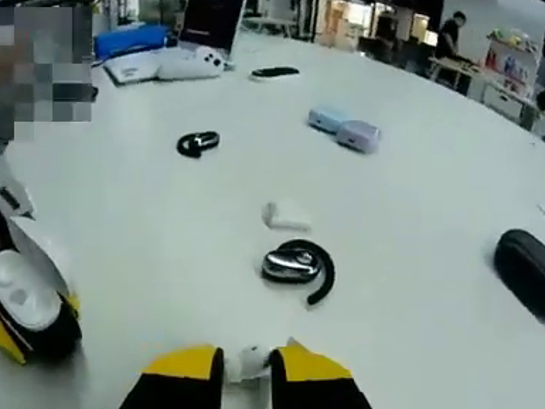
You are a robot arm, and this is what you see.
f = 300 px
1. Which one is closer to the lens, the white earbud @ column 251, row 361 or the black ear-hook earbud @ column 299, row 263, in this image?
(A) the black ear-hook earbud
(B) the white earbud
B
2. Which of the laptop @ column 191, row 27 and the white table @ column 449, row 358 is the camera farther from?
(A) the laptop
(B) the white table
A
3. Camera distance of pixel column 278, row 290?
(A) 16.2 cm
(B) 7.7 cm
A
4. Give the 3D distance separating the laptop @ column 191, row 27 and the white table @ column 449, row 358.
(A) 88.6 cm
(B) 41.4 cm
A
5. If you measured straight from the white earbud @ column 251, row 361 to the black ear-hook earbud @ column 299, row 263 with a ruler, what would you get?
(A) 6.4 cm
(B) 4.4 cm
A
